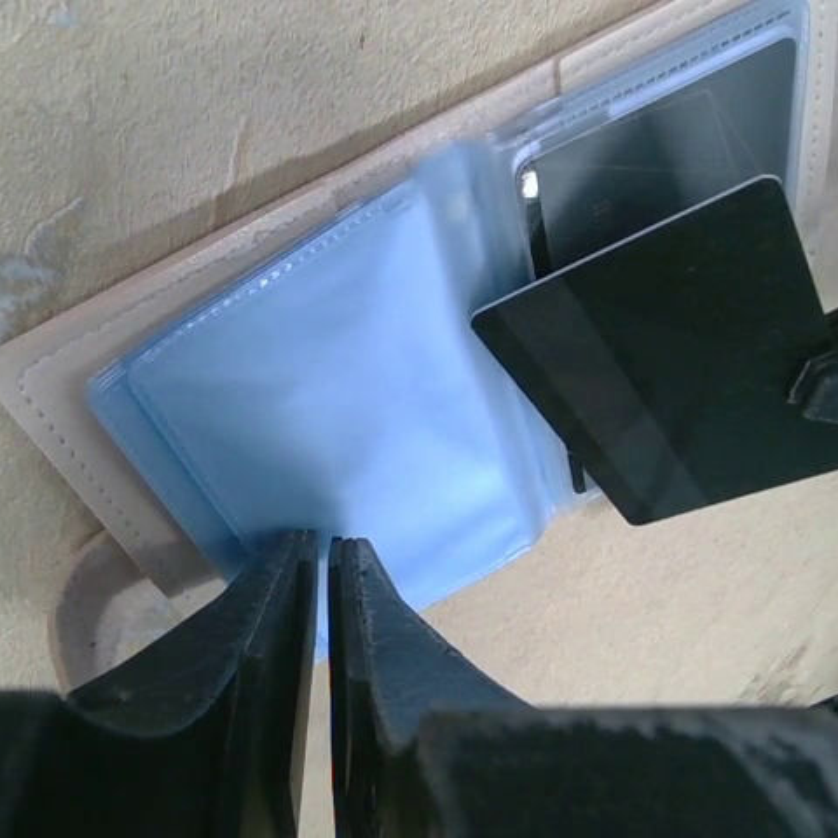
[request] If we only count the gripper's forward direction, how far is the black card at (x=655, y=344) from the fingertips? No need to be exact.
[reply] In the pointing direction, the distance still to close between the jaws and the black card at (x=655, y=344) is 1 inch.
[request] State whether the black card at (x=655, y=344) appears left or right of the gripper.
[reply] To line up with the black card at (x=655, y=344), the gripper must shift right.
